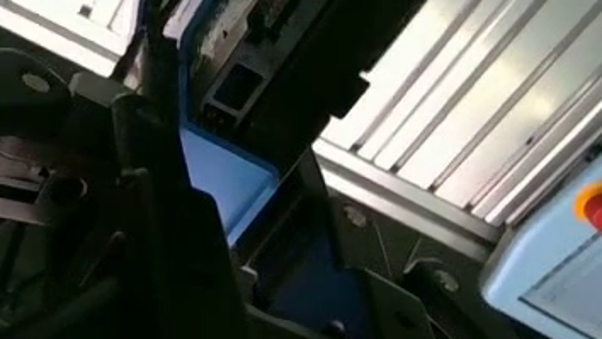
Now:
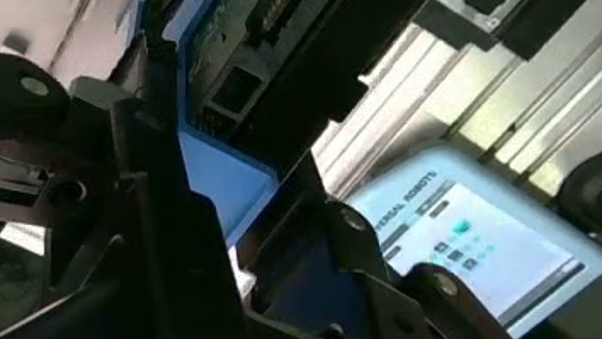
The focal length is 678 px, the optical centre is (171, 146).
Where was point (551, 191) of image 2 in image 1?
out of view
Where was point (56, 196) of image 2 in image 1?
on the gripper
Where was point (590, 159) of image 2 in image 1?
out of view
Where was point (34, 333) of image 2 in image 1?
on the gripper
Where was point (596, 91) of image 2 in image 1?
out of view
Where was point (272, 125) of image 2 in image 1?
moved
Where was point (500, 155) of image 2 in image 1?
out of view
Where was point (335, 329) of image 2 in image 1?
on the gripper
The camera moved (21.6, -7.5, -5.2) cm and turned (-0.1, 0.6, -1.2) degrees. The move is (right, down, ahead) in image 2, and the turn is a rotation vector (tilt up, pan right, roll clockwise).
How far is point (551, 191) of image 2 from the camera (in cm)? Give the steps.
Match in image 1: out of view, so can't triangulate
Estimated depth ≈ 55.8 cm
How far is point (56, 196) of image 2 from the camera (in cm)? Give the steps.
Match in image 1: it moves with the camera, so can't triangulate
Estimated depth ≈ 11.0 cm
